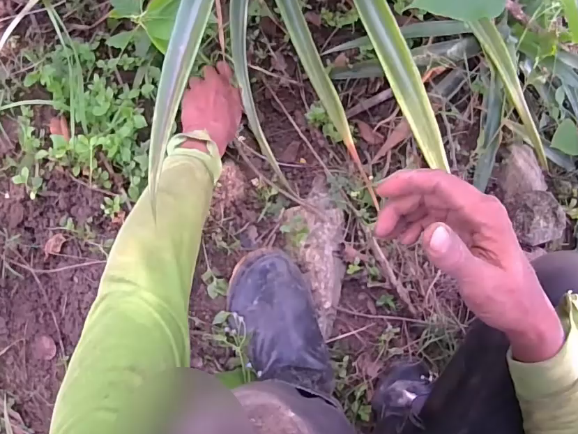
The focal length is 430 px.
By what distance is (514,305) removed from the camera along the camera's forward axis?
0.250 metres

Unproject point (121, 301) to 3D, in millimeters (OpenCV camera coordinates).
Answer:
(-133, 70, 320)

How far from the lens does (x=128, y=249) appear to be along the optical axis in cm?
35.9

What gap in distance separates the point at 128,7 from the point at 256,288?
1.392 ft

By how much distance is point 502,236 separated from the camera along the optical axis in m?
0.252

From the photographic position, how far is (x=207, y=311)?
22.68 inches

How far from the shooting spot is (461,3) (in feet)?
1.246

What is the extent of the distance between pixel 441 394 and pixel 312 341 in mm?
182

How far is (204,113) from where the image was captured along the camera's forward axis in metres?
0.558

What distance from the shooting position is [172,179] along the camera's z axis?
44.7cm

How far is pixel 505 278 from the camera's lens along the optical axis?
24.5 centimetres

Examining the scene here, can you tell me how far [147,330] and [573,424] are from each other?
0.358 meters

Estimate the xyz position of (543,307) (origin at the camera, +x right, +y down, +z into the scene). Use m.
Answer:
(0.179, 0.070, 0.262)

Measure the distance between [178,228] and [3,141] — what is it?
13.28 inches

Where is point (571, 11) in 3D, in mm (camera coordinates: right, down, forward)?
(354, -243, 399)

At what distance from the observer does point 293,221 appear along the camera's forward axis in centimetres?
60.1
